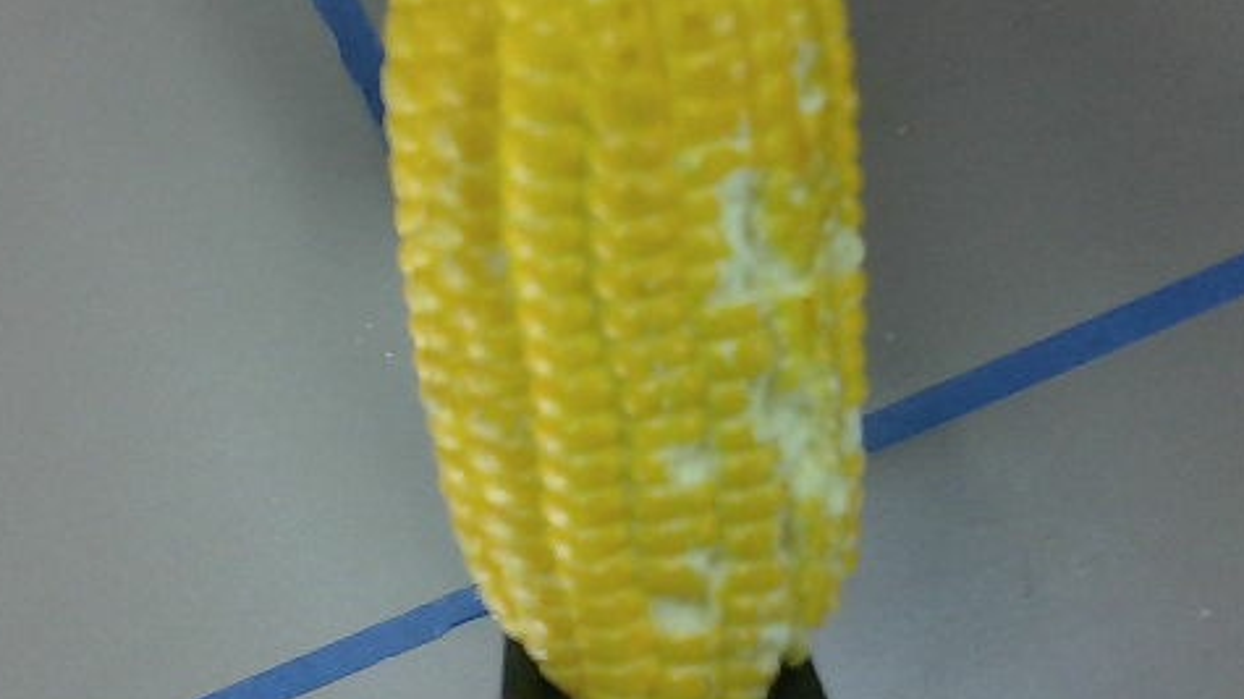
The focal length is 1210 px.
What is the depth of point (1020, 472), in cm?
30.1
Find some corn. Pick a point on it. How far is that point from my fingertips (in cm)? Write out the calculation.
Where the fingertips would meet: pixel (648, 686), depth ≈ 16.0 cm
Corn: pixel (619, 90), depth ≈ 11.3 cm
Ahead = object depth − fingertip depth = 11.3 − 16.0 = -4.7 cm
Right of the fingertips ≈ -0.6 cm
Down from the fingertips ≈ -7.2 cm
Straight-line distance = √(ahead² + right² + down²) = √((-4.7)² + (-0.6)² + (-7.2)²) = 8.6 cm
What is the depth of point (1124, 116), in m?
0.284
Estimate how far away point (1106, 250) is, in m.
0.290
